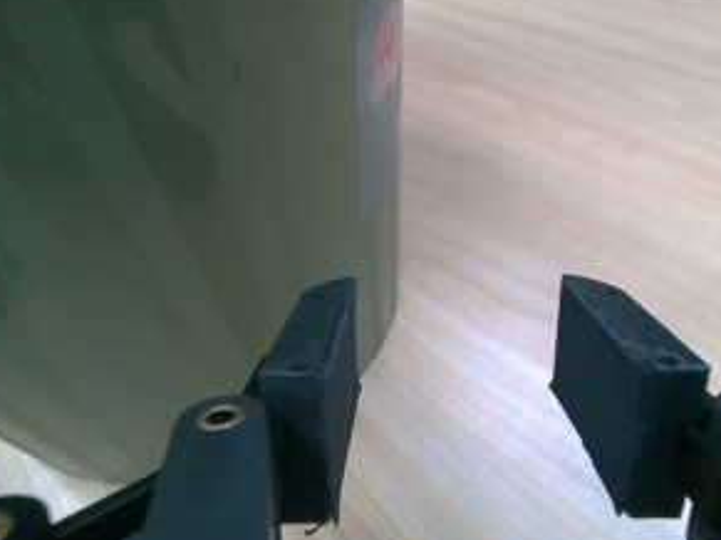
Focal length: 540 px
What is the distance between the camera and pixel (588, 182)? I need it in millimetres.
255
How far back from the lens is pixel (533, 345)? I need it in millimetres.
193
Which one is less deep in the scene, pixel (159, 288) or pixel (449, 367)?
pixel (159, 288)
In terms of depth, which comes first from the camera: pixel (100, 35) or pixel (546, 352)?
pixel (100, 35)
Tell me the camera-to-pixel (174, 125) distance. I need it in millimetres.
96
